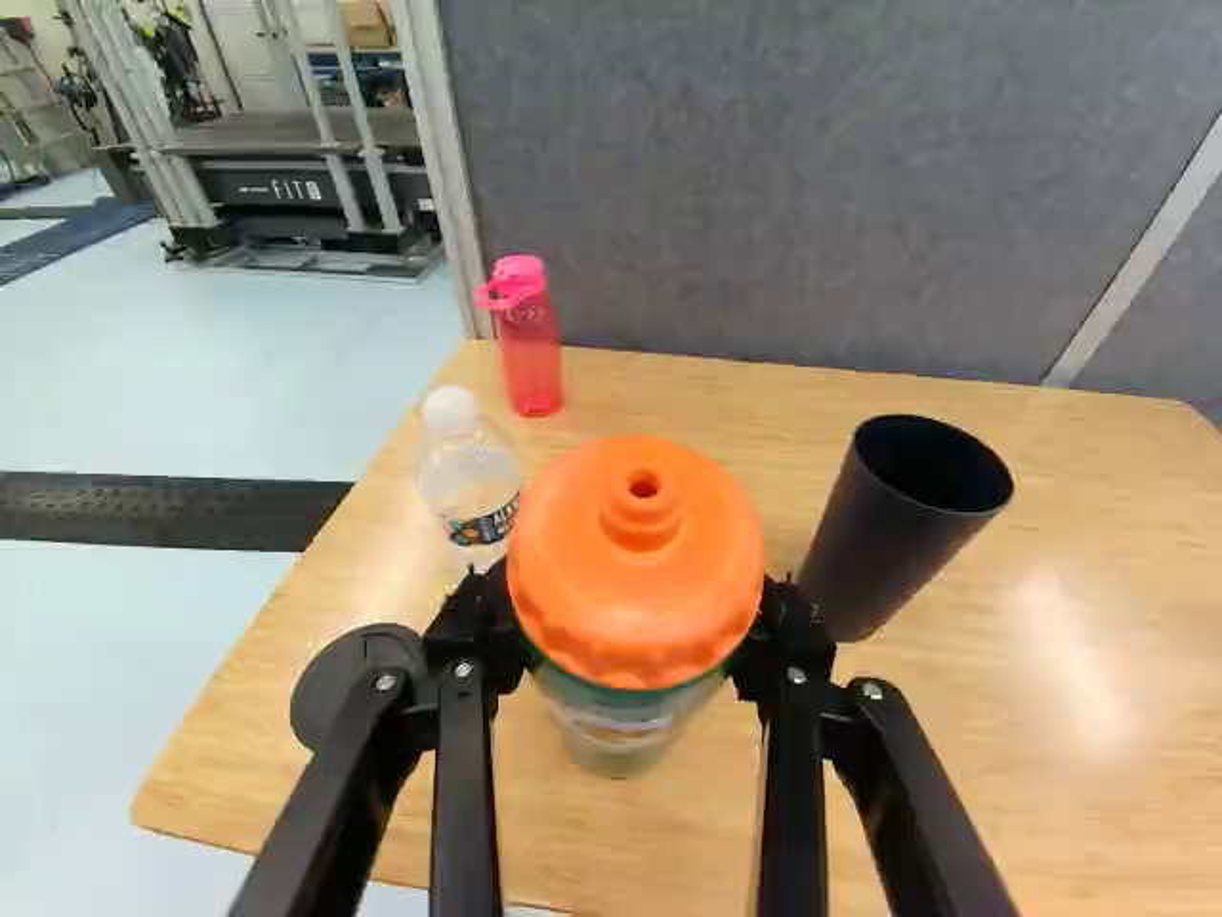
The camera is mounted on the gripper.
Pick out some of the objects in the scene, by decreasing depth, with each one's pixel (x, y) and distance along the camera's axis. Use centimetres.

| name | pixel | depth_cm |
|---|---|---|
| treadmill | [270, 188] | 224.2 |
| pink water bottle | [516, 293] | 44.2 |
| black cup | [909, 491] | 32.3 |
| black round disc | [321, 690] | 32.0 |
| clear plastic water bottle | [468, 474] | 27.1 |

